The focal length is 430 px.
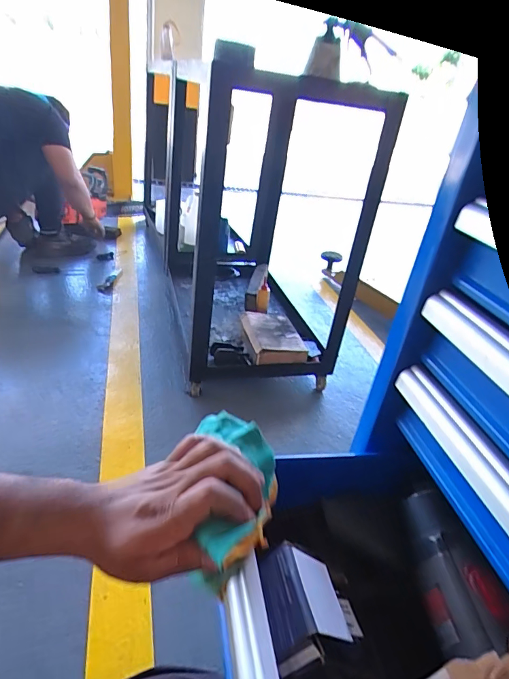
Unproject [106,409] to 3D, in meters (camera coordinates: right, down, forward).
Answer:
(-0.424, 0.200, 1.235)

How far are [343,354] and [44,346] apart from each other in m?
1.166

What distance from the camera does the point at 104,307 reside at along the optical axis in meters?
1.801

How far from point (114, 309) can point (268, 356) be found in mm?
753

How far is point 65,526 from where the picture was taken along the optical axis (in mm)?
327

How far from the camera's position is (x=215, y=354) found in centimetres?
139.9

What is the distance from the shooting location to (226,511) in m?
0.309

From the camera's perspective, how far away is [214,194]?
3.639 ft

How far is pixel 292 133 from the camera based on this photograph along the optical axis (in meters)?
1.903

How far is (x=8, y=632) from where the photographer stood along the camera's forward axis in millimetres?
731

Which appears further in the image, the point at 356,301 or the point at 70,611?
the point at 356,301

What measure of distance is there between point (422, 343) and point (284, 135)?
5.982ft

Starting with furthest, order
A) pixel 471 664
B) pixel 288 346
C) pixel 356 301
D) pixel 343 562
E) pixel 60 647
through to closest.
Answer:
pixel 356 301 > pixel 288 346 > pixel 60 647 > pixel 343 562 > pixel 471 664

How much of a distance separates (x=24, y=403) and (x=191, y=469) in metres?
1.078

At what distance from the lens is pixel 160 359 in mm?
1528

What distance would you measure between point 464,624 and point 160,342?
1.393 m

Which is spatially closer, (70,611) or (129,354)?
(70,611)

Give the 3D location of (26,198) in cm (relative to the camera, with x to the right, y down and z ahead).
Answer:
(-121.6, -75.5, 230.5)

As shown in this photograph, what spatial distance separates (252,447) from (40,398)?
106.6 centimetres

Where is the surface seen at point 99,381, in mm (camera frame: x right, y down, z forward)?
(-478, 129, 1332)

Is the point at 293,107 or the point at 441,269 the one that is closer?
the point at 441,269

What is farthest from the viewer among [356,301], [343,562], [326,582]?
[356,301]

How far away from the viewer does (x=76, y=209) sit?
2.359 meters
